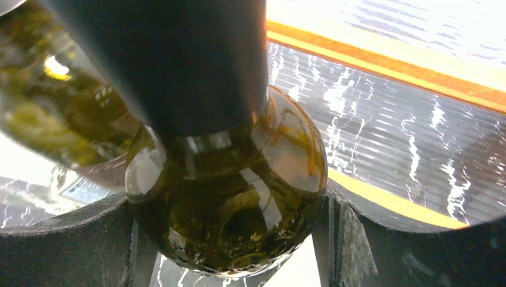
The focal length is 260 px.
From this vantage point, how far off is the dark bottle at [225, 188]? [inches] 3.1 inches
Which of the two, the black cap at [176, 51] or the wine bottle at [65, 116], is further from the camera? The wine bottle
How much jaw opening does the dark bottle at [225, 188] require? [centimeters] 7.1 centimeters
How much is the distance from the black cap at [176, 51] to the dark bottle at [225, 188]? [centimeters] 4.4 centimeters
